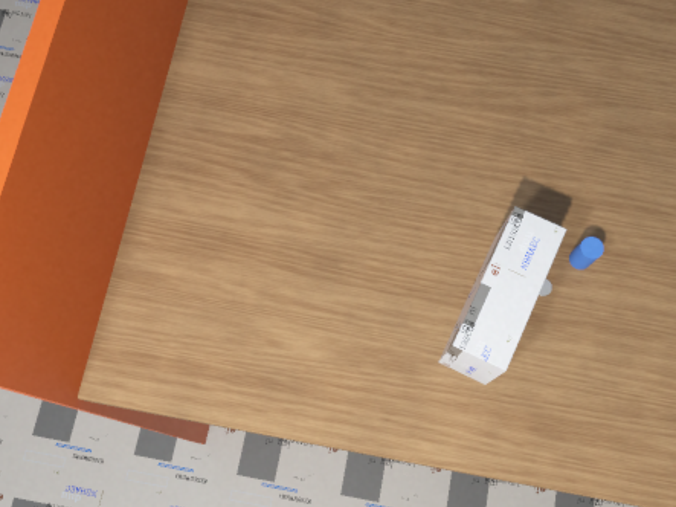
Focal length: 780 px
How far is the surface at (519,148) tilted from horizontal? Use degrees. 0 degrees
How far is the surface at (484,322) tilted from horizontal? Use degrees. 0 degrees
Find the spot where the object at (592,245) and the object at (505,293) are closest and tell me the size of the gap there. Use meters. 0.034 m
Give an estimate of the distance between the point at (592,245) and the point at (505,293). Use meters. 0.150 m
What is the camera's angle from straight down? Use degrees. 16 degrees
